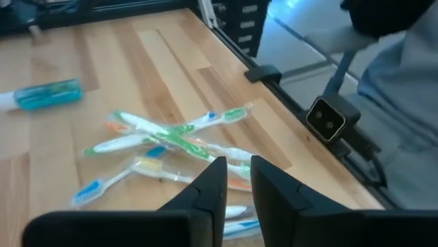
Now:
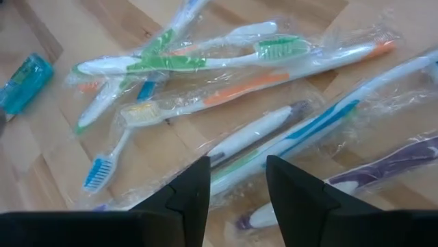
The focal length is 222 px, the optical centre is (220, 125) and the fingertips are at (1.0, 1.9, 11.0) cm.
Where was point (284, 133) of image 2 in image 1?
[239, 221]
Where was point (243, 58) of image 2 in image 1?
[232, 167]
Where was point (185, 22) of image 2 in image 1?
[204, 126]
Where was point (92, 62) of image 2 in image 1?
[133, 116]
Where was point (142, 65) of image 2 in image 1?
[166, 136]
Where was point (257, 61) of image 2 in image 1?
[239, 172]
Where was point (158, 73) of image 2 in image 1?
[174, 146]
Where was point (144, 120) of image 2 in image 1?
[146, 170]
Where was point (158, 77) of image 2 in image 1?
[170, 148]
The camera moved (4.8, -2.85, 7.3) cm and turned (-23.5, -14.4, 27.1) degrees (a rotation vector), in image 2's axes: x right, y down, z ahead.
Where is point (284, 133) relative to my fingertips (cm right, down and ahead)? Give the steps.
Match in image 1: (239, 221)
Lens distortion: small
Without the rotation = (239, 221) rotated by (23.5, 14.4, -27.1) degrees = (314, 99)
Parallax in y = 99 − 133 = -34 px
Pixels from centre = 99 − 125 = -26 px
Depth = (focal length × move down − pixels from centre × move ahead) ÷ parallax = (222 × (-2.85) − (-26) × 7.3) ÷ (-34) = (-632.7 − (-189.8)) ÷ (-34) = -442.9 ÷ (-34) = 13.0 cm
Right of the camera = (x − centre x) × depth ÷ focal length = (284 − 220) × 13.0 ÷ 222 = 3.7 cm
Down from the camera = (y − centre y) × depth ÷ focal length = (133 − 125) × 13.0 ÷ 222 = 0.5 cm
From the fingertips = (right, down, depth) − fingertips = (3.7, 0.5, 13.0) − (1.0, 1.9, 11.0) = (2.7, -1.4, 2.0) cm
Would closing now pinch that exact spot? no
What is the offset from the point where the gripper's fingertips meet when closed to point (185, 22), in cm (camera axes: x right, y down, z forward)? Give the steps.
Match in image 1: (204, 126)
Lens distortion: small
Without the rotation = (204, 126) rotated by (23.5, 14.4, -27.1) degrees = (239, 27)
Parallax in x = 239 − 185 = 54 px
Pixels from centre = 239 − 220 = 19 px
Depth = (focal length × move right − pixels from centre × move ahead) ÷ parallax = (222 × 4.8 − 19 × 7.3) ÷ 54 = (1065.6 − 138.7) ÷ 54 = 926.9 ÷ 54 = 17.2 cm
Right of the camera = (x − centre x) × depth ÷ focal length = (185 − 220) × 17.2 ÷ 222 = -2.7 cm
Down from the camera = (y − centre y) × depth ÷ focal length = (22 − 125) × 17.2 ÷ 222 = -8.0 cm
From the fingertips = (right, down, depth) − fingertips = (-2.7, -8.0, 17.2) − (1.0, 1.9, 11.0) = (-3.7, -9.9, 6.2) cm
Would closing now pinch that exact spot? no
